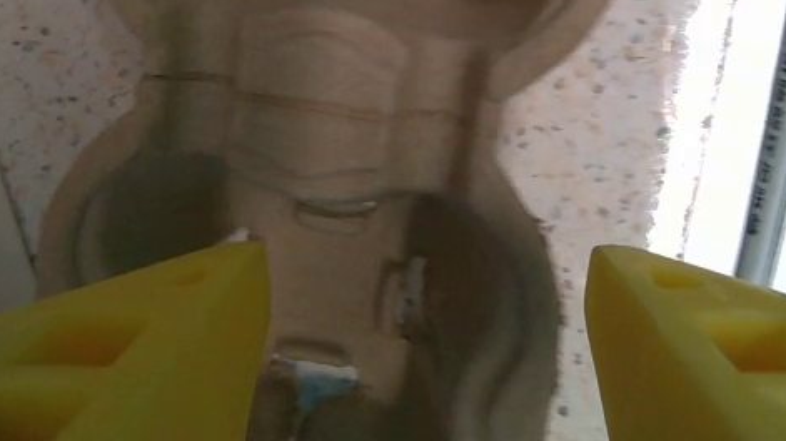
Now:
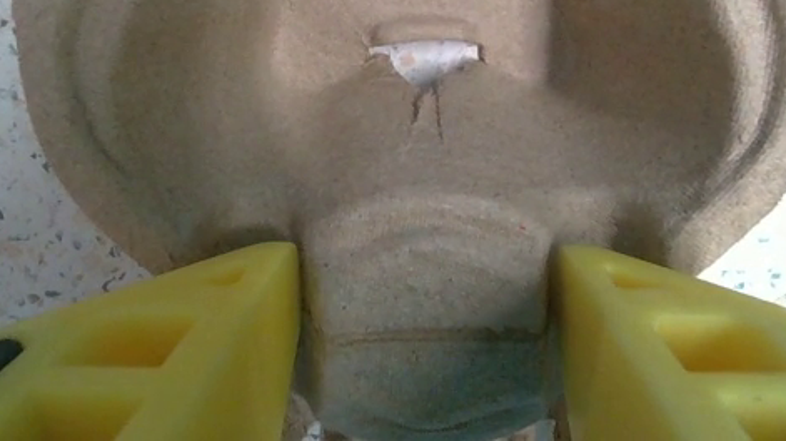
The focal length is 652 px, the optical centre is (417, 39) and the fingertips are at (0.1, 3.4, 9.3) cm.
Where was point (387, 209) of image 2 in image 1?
[299, 14]
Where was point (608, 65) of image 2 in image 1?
out of view
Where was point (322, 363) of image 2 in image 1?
[234, 114]
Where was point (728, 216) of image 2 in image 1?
[531, 55]
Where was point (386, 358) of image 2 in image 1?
[278, 117]
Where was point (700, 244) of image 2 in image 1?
[508, 72]
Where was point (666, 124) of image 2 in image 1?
[515, 1]
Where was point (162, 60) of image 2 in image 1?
out of view
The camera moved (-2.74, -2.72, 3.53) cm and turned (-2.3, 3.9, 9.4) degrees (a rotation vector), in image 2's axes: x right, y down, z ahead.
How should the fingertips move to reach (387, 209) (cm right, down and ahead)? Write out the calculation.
Same point in image 1: (299, 14)
Lens distortion: small
With the camera's turn undone = (299, 14) rotated by (2.3, -3.9, -9.4) degrees = (248, 11)
Shift in y = 11 - 209 = -198 px
Pixels from centre = 11 - 39 = -28 px
Depth = (focal length × move down - pixels from centre × move ahead) / shift = (652 × (-2.72) - (-28) × 3.53) / (-198) = (-1773.44 - (-98.84)) / (-198) = -1674.6 / (-198) = 8.5 cm
Right of the camera = (x - centre x) × depth / focal length = (387 - 417) × 8.5 / 652 = -0.4 cm
Down from the camera = (y - centre y) × depth / focal length = (209 - 39) × 8.5 / 652 = 2.2 cm
Offset = (right, down, depth) - fingertips = (-0.4, 2.2, 8.5) - (0.1, 3.4, 9.3) = (-0.5, -1.2, -0.8) cm
If I closed now, would that point be between the fingertips? maybe
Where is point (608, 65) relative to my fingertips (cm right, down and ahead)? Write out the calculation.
Same point in image 1: out of view, so can't triangulate
Depth by eye ≈ 10.6 cm
Right of the camera = (x - centre x) × depth / focal length = (608 - 417) × 10.6 / 652 = 3.1 cm
Down from the camera = (y - centre y) × depth / focal length = (65 - 39) × 10.6 / 652 = 0.4 cm
Offset = (right, down, depth) - fingertips = (3.1, 0.4, 10.6) - (0.1, 3.4, 9.3) = (3.0, -3.0, 1.3) cm
If I closed now, would that point be between the fingertips? no
